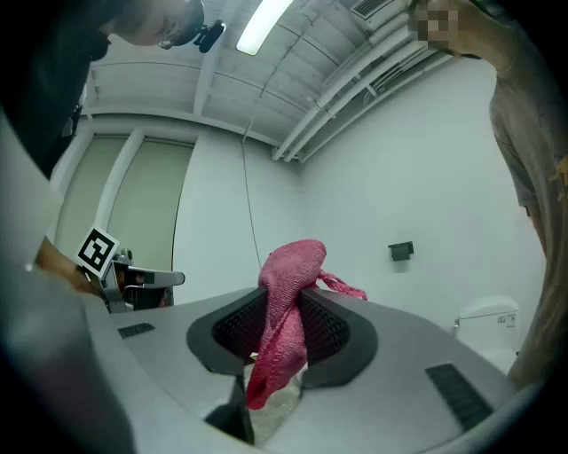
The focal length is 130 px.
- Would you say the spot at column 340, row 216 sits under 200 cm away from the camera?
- yes
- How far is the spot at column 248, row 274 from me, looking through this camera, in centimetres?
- Maybe 126.3 cm.
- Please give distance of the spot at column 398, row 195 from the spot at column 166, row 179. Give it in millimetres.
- roughly 2375 mm
